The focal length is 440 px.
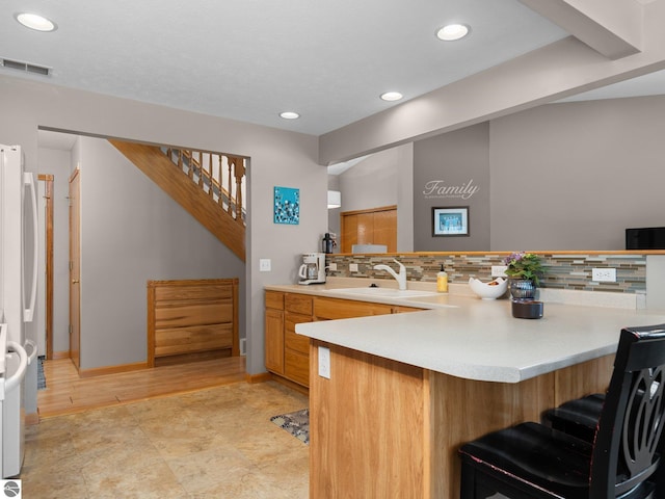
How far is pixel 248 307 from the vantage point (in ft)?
13.6

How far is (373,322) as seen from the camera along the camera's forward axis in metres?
1.77

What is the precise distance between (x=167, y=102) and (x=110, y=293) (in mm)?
2084

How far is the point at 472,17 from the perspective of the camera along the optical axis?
2303mm

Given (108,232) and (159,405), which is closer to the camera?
(159,405)

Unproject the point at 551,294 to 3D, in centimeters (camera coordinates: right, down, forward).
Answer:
(132, 27, 265)

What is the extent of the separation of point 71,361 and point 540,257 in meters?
4.93

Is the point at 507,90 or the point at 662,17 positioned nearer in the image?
the point at 662,17

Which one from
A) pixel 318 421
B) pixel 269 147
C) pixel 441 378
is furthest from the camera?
pixel 269 147

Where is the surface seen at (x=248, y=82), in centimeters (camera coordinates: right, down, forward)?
(-61, -121, 317)

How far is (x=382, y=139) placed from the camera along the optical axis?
151 inches

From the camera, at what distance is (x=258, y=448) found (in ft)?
8.73

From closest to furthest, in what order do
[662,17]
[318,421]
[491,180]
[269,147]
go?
[318,421]
[662,17]
[269,147]
[491,180]

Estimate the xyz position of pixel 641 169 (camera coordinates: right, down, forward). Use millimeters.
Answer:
(3089, -794, 4375)

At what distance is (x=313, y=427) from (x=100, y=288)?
3.55m

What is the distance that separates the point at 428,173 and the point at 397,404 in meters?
5.07

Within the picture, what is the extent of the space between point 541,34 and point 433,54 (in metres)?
0.61

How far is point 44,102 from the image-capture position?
3.17 metres

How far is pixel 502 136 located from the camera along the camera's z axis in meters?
5.28

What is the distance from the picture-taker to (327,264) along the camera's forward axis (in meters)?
4.52

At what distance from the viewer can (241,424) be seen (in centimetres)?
303

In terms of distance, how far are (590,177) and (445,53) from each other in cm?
279

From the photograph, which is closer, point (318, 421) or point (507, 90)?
point (318, 421)
